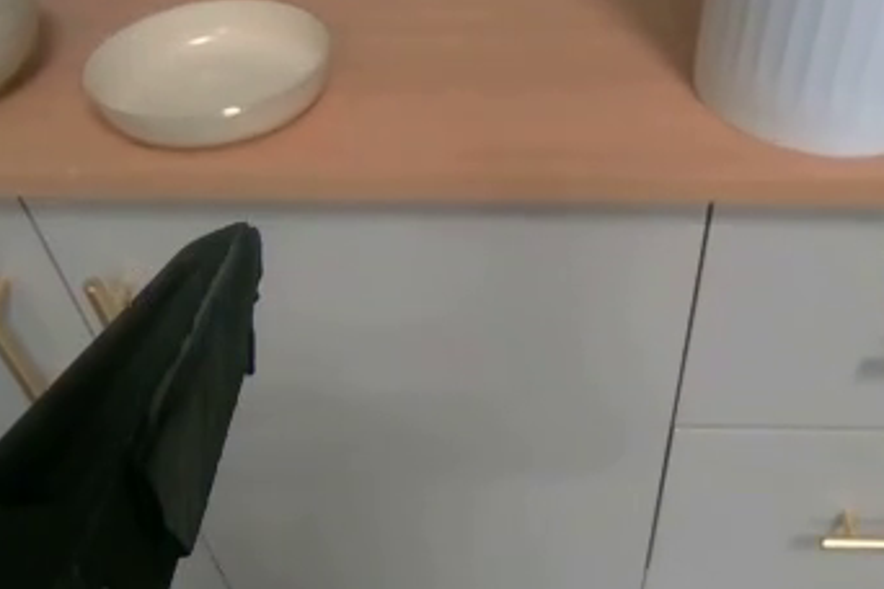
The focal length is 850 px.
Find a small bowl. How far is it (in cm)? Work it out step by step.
Location: (205, 73)
Endpoints: (84, 73), (324, 73)
Size in the image = 324 - 84 = 240 px
True size ≈ 12.3 cm
Distance from the camera = focal length * true size / size in the image = 850 * 12.3 / 240 = 43.6 cm
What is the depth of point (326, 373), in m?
0.525
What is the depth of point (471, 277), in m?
0.458
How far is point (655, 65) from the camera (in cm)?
46.4
